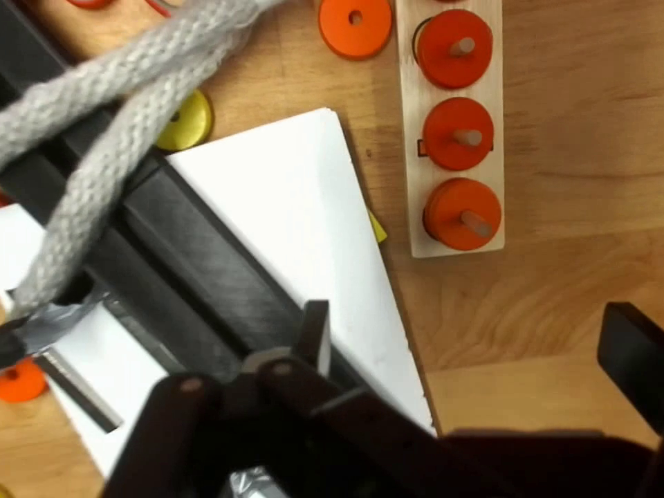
The distance from the camera to the wooden board at (418,104) is 26 cm.
From where the picture was taken, the white panel at (315,208) is about 26 cm away.
Along the camera's viewing axis, the surface at (37,292) is 25 cm out.
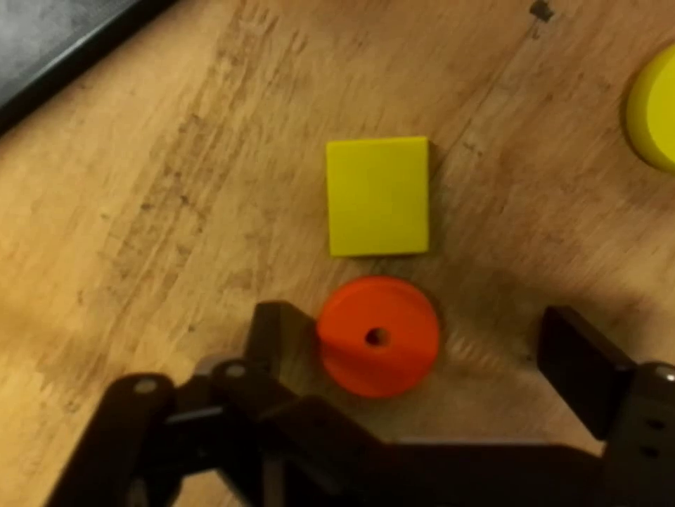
The distance from the camera to the surface at (262,245) is 15 cm.
From where the picture was taken, the square yellow block at (378,197) is about 14 cm away.
Along the camera's viewing axis, the surface at (639,71) is 15 cm out.
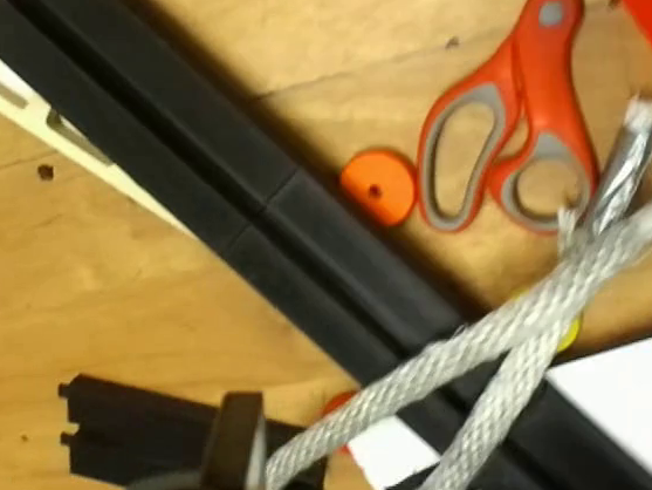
The distance from the camera to the surface at (481,27) is 37 cm.
From where the picture was taken, the scissors at (550,60) is about 36 cm away.
Along the camera's viewing axis, the surface at (411,74) is 39 cm out.
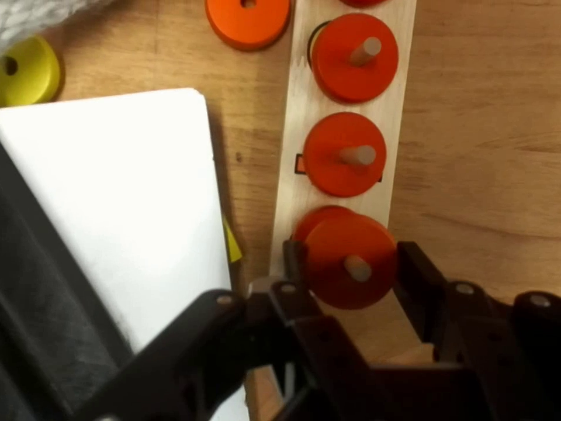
The distance from the camera to the surface at (364,397) is 8 cm.
From where the picture was taken, the long black bar at (3,234) is about 16 cm away.
Along the camera's viewing axis, the white panel at (132,175) is 17 cm out.
